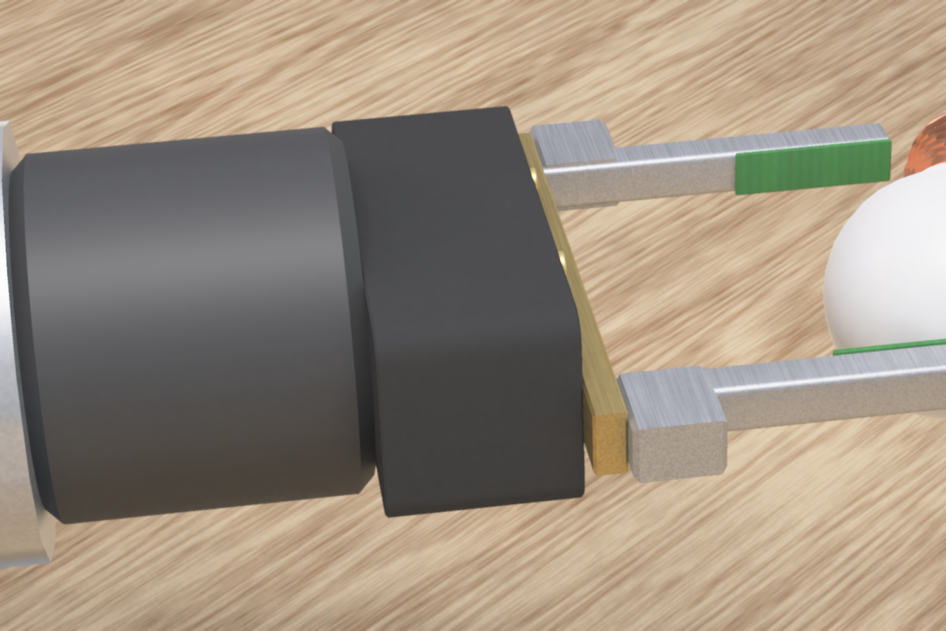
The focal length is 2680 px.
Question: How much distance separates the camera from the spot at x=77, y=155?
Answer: Approx. 19 inches.

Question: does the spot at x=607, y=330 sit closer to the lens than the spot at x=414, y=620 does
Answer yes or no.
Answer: No.

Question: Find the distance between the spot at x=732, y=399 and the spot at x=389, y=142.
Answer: Approx. 4 inches.

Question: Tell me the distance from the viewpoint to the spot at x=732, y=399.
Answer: Approx. 18 inches.

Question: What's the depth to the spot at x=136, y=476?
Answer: Approx. 18 inches.

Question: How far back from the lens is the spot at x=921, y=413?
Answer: Approx. 19 inches.

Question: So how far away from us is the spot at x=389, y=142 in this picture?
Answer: Approx. 20 inches.

